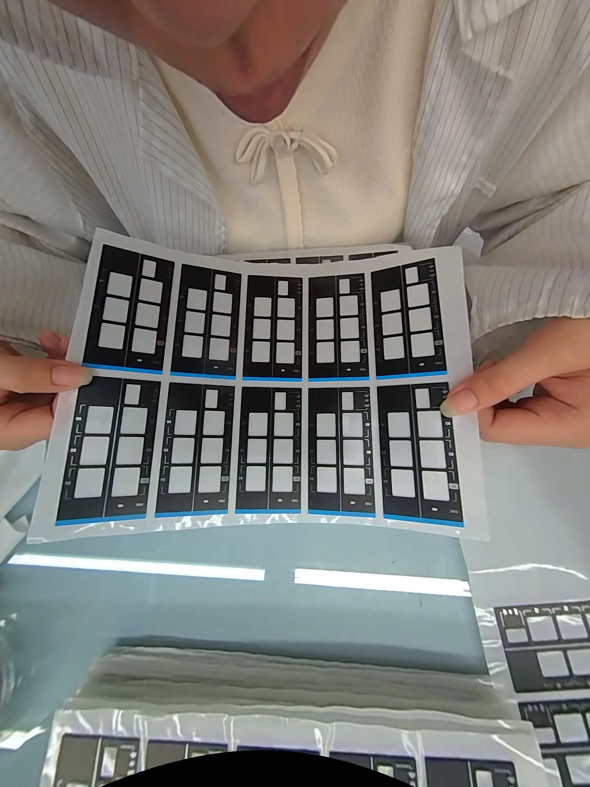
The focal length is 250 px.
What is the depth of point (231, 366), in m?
0.158
